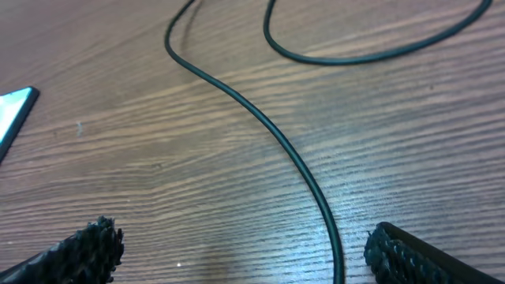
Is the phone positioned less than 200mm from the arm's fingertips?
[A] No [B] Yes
[A]
